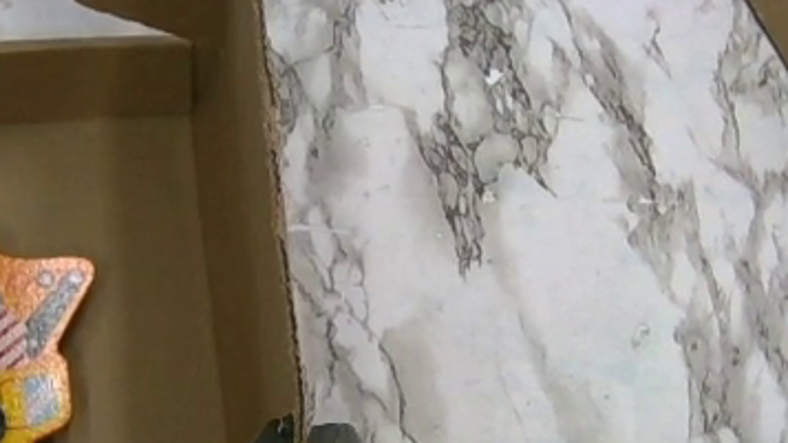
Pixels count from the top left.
Prompt: Is the claim 'the box at (113, 150) is not on the left side of the photo' correct?
Response: No.

Prompt: Suppose the image is mirrored across its vertical midline. Is the box at (113, 150) then right or left of centre?
Response: Right.

Prompt: Would the orange toy car be on the left or right hand side of a person facing the camera head-on?
Response: Right.

Prompt: If you pull the orange toy car toward the centre of the photo, on which side of it are you, left or right?
Response: Right.

